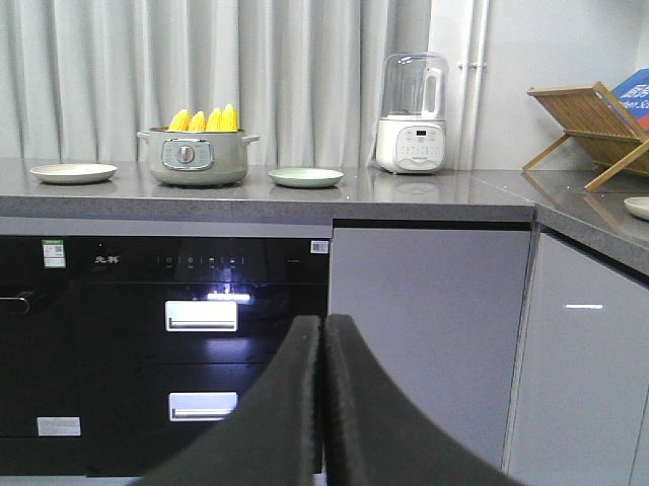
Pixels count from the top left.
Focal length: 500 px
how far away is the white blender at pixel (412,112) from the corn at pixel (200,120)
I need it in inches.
About 26.3 inches, straight-line.
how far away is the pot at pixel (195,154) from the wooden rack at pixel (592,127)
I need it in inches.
About 44.5 inches, straight-line.
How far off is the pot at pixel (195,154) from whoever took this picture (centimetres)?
Close to 118.3 centimetres.
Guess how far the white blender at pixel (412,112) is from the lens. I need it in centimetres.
Somewhere near 161.1 centimetres.
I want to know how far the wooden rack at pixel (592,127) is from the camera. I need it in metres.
It's 1.481 metres away.
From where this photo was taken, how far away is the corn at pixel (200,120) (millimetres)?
Looks like 1363 millimetres.
